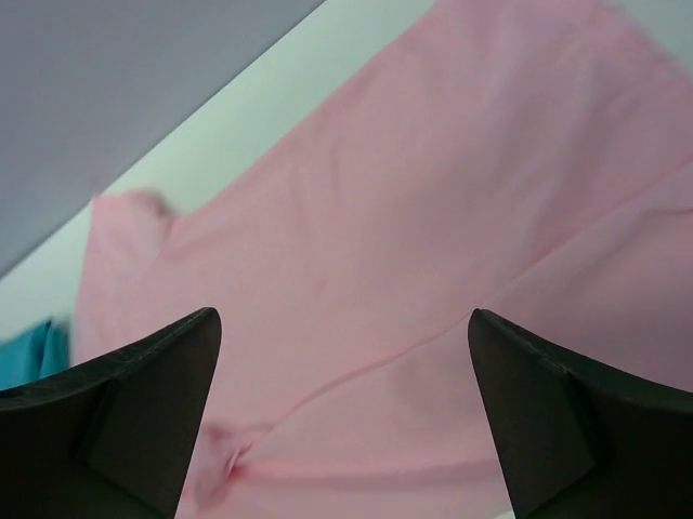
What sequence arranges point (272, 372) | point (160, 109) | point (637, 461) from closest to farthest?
1. point (637, 461)
2. point (272, 372)
3. point (160, 109)

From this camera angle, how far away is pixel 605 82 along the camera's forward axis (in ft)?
0.85

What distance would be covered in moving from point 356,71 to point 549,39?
144 millimetres

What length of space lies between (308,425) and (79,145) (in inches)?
13.97

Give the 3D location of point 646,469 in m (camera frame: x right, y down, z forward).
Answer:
(0.042, 0.030, 0.059)

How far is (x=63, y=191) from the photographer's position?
1.559ft

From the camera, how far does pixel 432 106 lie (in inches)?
12.24

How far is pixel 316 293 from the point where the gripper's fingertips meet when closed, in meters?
0.18

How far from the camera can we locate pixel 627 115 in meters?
0.25

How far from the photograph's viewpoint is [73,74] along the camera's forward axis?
1.155ft

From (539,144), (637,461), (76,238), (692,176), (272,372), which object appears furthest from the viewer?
(76,238)

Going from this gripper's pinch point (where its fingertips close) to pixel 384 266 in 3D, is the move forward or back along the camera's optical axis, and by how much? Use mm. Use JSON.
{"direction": "forward", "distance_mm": 156}

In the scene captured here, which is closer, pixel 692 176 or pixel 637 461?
pixel 637 461

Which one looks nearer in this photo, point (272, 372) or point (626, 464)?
point (626, 464)

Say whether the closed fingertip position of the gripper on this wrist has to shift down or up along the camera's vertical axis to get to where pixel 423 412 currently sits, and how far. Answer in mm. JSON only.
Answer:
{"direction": "down", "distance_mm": 82}

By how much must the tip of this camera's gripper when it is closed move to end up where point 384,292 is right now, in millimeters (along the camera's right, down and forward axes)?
(32, 6, 153)

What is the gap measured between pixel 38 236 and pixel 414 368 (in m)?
0.51

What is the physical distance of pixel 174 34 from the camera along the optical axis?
1.165 feet

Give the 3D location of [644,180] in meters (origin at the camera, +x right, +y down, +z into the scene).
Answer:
(0.172, -0.045, 0.241)

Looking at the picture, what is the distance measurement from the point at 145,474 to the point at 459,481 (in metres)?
0.22

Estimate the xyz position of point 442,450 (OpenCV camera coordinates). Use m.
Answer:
(0.062, 0.122, 0.268)

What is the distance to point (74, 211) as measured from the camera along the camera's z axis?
51.3 centimetres

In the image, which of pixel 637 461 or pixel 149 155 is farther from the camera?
pixel 149 155

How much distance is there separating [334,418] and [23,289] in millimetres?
472

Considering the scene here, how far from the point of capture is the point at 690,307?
22.2 cm

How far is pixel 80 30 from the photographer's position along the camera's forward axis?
323mm

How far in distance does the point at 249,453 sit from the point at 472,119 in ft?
0.99
